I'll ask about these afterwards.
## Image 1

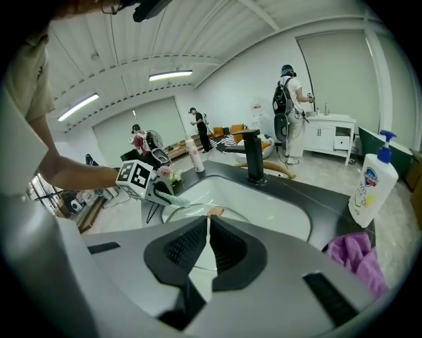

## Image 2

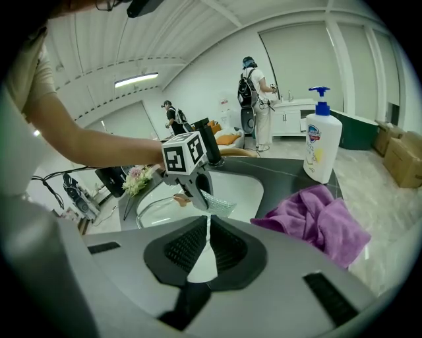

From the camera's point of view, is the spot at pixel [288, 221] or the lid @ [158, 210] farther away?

The lid @ [158, 210] is further.

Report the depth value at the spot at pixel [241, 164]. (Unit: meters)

0.35 metres, roughly.

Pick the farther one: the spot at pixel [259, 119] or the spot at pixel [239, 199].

That's the spot at pixel [259, 119].

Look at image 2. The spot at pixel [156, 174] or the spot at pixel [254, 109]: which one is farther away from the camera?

Probably the spot at pixel [254, 109].

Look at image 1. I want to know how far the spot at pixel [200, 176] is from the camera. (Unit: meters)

Its depth is about 0.52 metres.

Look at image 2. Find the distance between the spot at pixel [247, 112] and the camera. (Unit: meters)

Its depth is about 1.59 metres.

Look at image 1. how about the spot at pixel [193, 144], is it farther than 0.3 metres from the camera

Yes

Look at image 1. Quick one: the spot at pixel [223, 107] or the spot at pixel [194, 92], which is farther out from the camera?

That would be the spot at pixel [194, 92].

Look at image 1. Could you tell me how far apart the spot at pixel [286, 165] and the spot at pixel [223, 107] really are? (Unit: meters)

Roughly 2.82 metres.

